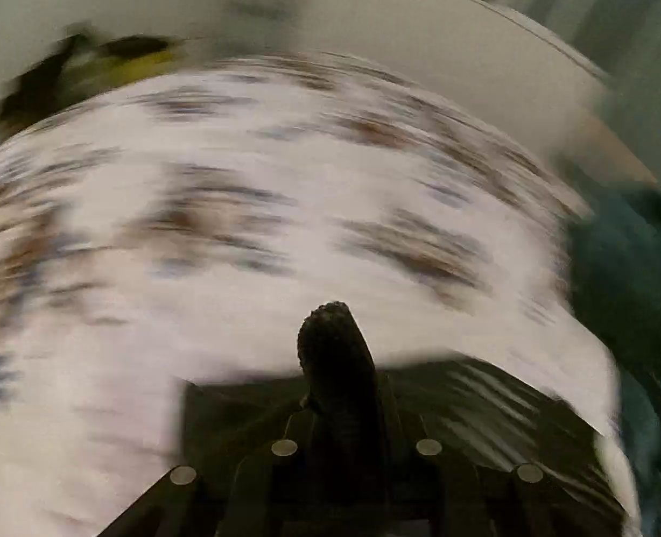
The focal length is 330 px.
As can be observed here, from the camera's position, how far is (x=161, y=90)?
0.575 metres

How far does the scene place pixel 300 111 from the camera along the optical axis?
0.645 metres

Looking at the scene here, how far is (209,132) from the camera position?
505 mm

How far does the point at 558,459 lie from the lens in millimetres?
289

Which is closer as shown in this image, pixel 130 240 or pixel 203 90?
pixel 130 240

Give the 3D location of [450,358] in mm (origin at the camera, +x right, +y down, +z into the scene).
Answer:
(143, 105, 366)

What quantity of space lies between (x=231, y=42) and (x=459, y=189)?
1.702 metres

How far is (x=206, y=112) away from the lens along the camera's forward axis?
21.52 inches

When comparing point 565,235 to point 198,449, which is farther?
point 565,235

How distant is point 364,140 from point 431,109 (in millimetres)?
436

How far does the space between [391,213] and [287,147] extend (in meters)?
0.209

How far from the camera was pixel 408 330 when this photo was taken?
1.232ft

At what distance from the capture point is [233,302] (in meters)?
0.325

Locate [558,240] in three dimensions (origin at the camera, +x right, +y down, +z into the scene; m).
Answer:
(0.528, -0.080, 0.638)

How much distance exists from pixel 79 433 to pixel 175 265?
0.199 m

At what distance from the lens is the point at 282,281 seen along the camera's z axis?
361 millimetres

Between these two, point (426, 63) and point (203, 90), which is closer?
point (203, 90)

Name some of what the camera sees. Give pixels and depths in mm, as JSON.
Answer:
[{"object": "floral bedsheet", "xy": [189, 226], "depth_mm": 366}, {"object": "pale wall", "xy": [458, 39], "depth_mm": 1092}]
